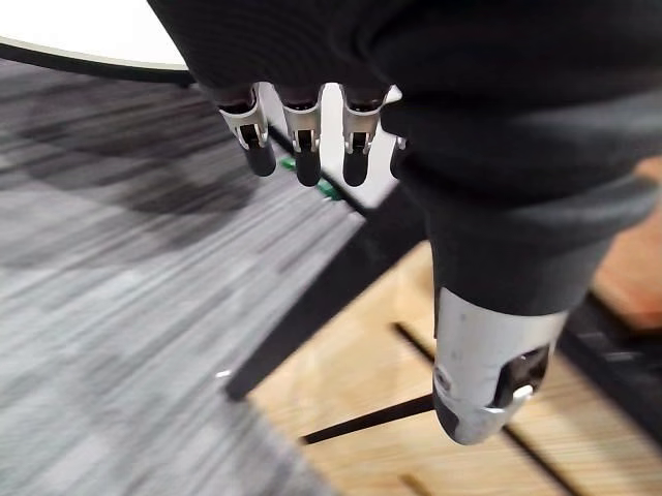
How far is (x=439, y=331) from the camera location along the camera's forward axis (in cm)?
8.8

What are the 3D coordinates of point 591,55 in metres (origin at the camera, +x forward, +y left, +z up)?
(0.041, -0.033, 0.027)

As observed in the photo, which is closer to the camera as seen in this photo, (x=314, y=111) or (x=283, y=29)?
(x=283, y=29)

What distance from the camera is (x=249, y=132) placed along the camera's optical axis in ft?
0.492

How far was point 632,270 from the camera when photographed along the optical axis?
0.207 meters

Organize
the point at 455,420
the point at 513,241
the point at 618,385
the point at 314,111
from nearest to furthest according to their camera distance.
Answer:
the point at 513,241
the point at 455,420
the point at 314,111
the point at 618,385

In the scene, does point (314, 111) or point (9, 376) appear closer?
point (314, 111)

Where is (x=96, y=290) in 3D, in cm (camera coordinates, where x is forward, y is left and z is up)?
(57.9, 45.0, -6.2)

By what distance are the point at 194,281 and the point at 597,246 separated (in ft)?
2.370

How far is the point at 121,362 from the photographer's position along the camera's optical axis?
0.534 meters

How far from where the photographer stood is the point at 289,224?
88.6 cm

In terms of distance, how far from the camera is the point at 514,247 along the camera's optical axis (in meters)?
0.061

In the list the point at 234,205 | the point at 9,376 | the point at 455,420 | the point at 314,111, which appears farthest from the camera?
the point at 234,205

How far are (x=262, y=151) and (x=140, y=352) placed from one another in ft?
1.799

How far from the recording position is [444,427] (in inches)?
4.05

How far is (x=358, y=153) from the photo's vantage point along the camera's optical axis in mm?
176

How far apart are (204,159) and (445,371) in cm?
95.2

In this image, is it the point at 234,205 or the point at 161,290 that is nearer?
the point at 161,290

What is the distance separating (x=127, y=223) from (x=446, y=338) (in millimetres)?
781

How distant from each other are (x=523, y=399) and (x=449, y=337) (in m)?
0.028

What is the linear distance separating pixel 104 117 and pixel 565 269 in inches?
42.54

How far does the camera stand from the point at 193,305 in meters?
0.648

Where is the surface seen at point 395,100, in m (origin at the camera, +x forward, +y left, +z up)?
(0.065, -0.012, 0.033)
